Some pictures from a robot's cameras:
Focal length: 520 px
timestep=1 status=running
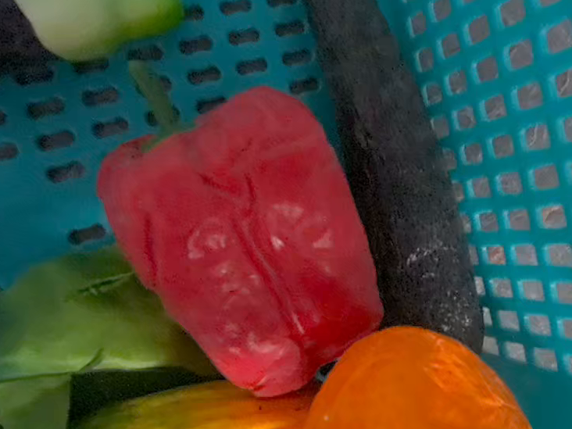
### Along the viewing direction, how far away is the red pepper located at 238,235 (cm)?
It's 12.5 cm away.

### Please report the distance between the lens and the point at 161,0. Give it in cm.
About 16.9 cm.

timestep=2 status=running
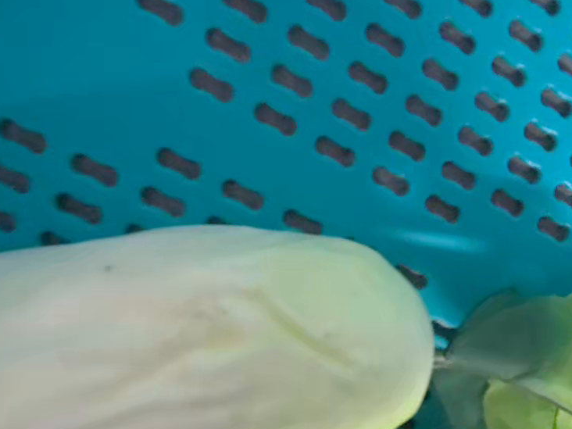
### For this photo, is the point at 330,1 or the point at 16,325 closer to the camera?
The point at 16,325 is nearer.

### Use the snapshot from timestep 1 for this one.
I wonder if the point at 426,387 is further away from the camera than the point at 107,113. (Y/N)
N.

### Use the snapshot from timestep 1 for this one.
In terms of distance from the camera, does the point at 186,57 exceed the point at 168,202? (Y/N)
Y.

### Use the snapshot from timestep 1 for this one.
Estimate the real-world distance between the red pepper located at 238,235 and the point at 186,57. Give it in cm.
approx 7.9 cm

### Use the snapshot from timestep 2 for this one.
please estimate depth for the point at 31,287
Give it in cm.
That's 10.8 cm.

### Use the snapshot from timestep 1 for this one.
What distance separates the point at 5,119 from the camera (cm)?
It's about 18.1 cm away.

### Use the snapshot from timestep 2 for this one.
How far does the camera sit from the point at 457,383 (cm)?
Estimated at 12.7 cm.

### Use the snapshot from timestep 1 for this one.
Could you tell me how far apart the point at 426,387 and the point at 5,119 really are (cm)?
It comes to 14.3 cm.

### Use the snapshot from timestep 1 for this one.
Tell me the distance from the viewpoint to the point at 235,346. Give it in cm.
About 13.1 cm.

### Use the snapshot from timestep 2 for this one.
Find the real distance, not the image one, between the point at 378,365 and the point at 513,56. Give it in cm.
That's roughly 8.2 cm.

